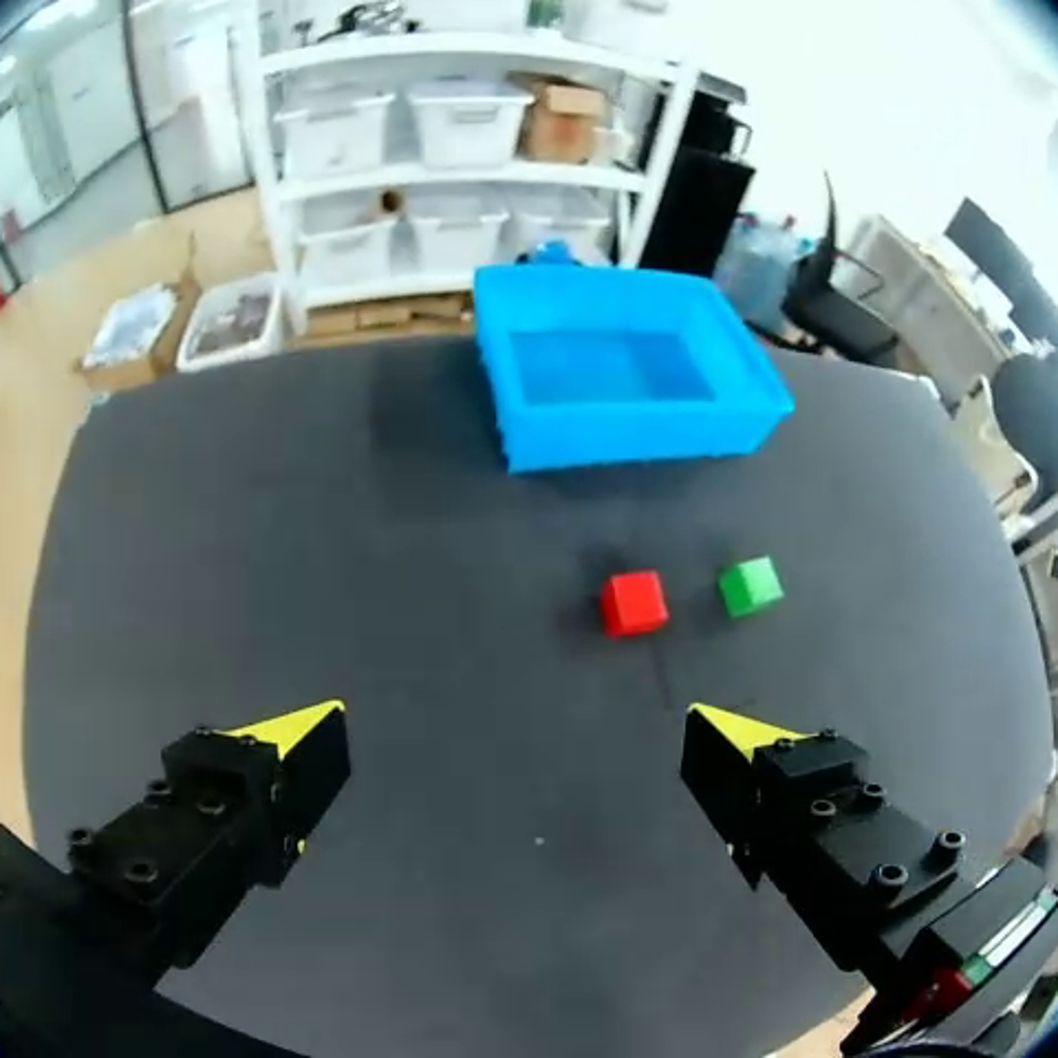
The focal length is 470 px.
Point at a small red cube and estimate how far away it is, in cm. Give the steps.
Location: (629, 598)
Edge pixels: (629, 574), (637, 635)
Span in pixels = sqrt((637 - 629)^2 + (635 - 574)^2) = 62 px
Real span: about 3.7 cm
Depth = focal length * real span / span in pixels = 470 * 3.7 / 62 = 28.0 cm
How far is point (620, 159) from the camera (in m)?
1.10
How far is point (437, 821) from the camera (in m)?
0.22
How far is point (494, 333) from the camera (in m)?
0.30
